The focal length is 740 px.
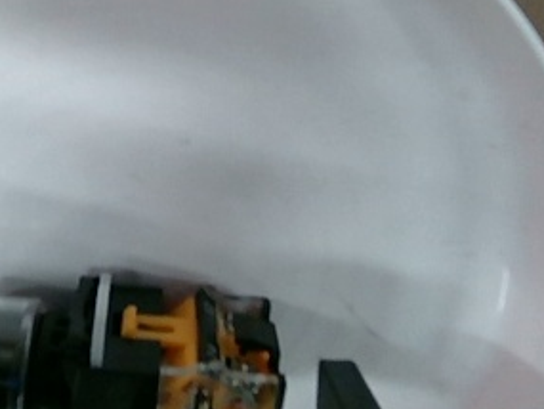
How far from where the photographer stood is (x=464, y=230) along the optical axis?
16.6 cm

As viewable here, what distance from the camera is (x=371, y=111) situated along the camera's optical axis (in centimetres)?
15.3

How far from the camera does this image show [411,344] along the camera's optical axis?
17.9 centimetres

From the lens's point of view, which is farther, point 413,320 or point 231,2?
point 413,320

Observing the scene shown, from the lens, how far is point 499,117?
0.150m

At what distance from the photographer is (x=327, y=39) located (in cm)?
14.5

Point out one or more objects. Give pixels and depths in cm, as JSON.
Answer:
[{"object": "orange switch", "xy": [123, 394], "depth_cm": 14.8}, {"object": "pale pink plate", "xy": [115, 29], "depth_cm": 14.1}]

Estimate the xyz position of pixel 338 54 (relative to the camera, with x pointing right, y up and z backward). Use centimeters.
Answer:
(1.3, 3.0, -14.7)

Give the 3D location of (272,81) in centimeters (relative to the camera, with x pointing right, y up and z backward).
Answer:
(0.0, 2.5, -14.9)

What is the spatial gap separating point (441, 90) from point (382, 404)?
7.7cm

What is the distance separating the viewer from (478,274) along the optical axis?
0.169 metres

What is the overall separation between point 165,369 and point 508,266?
0.245ft

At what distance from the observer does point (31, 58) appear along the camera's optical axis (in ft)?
0.465

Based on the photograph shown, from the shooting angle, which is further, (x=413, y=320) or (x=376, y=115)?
(x=413, y=320)

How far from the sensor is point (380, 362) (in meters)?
0.181

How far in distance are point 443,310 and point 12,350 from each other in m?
0.094

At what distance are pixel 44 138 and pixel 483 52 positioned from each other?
0.289 feet
